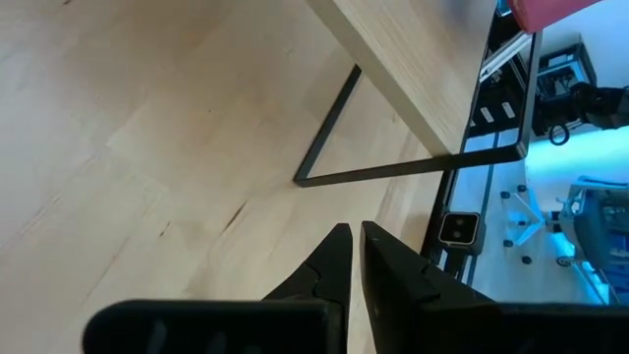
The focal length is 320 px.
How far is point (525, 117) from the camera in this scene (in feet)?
0.519

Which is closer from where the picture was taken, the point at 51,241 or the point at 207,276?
the point at 51,241

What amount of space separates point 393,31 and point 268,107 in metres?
0.145

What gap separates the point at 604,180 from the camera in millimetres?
2426

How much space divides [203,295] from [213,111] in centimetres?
13.5

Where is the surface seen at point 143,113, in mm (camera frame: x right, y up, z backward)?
(-115, 45, -210)

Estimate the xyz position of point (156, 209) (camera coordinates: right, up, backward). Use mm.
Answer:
(-106, -19, -208)

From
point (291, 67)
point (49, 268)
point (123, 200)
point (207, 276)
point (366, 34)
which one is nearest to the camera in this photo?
point (366, 34)

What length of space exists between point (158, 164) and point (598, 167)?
3256 millimetres

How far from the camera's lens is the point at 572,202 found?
2511mm

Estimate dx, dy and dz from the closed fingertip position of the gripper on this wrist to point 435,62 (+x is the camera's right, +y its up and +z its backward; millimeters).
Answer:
(57, 86, -69)

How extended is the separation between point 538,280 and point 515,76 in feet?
9.926

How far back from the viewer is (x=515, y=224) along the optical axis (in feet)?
9.066

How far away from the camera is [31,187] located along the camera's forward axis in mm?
170

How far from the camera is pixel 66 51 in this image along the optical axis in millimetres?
186

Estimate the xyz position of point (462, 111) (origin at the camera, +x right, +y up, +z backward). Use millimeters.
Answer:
(88, 42, -192)

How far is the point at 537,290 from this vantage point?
2.890m

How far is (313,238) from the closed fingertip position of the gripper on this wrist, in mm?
185

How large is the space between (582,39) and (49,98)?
3695 mm

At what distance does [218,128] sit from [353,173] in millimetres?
108

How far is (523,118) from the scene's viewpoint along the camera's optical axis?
0.518 ft

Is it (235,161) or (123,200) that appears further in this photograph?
(235,161)

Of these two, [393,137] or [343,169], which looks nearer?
[343,169]

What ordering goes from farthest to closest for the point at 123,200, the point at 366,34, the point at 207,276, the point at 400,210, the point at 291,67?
the point at 400,210
the point at 291,67
the point at 207,276
the point at 123,200
the point at 366,34

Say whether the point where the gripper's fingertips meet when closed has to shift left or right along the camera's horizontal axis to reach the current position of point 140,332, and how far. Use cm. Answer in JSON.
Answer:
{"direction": "left", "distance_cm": 3.0}

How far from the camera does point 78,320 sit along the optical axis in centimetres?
17.6

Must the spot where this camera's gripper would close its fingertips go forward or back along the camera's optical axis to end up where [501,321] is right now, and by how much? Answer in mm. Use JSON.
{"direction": "back", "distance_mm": 75}
